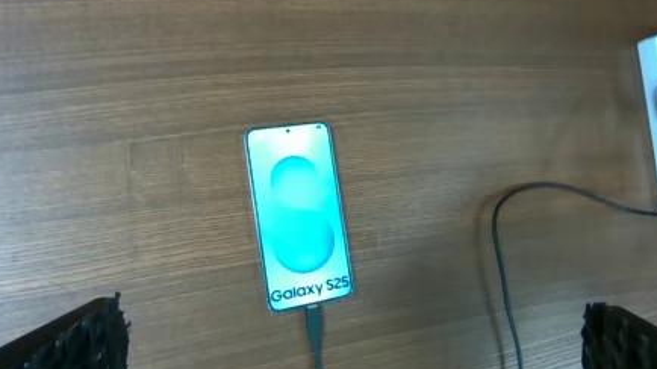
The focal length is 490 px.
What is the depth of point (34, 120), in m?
0.350
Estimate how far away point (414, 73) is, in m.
0.457
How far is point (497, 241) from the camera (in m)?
0.464
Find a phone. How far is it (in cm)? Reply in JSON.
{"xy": [294, 182], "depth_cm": 39.9}
